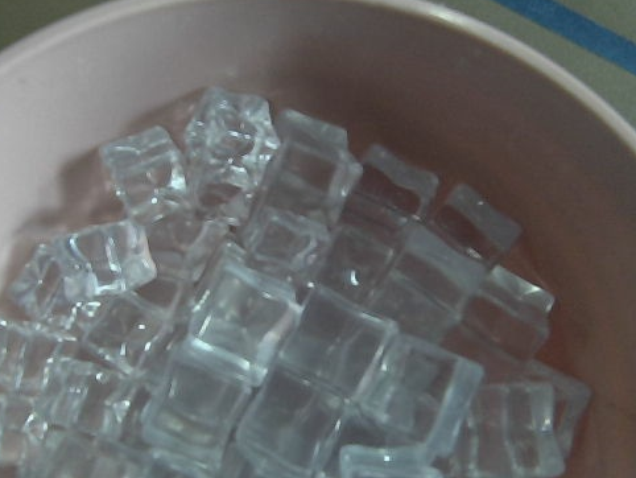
**Question:** Is pixel [442, 386] more than 9 cm from where the picture was taken? Return a boolean.
**Answer:** true

**Question:** Check whether pixel [412, 149] lies at a greater depth than pixel [387, 457]. Return a boolean.
**Answer:** true

**Question:** How far away does pixel [469, 217] sit from the point where this was shot?
**Answer:** 17.6 cm

